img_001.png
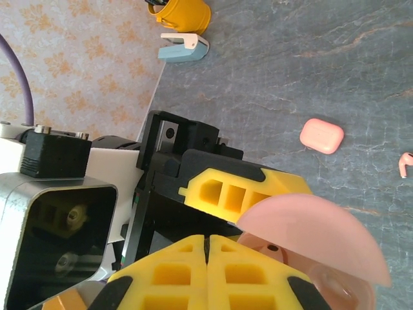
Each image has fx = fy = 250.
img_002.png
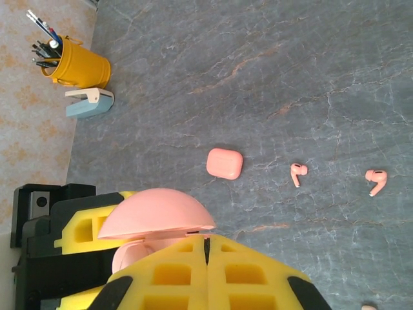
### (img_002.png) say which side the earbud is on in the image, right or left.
right

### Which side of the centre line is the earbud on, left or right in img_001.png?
right

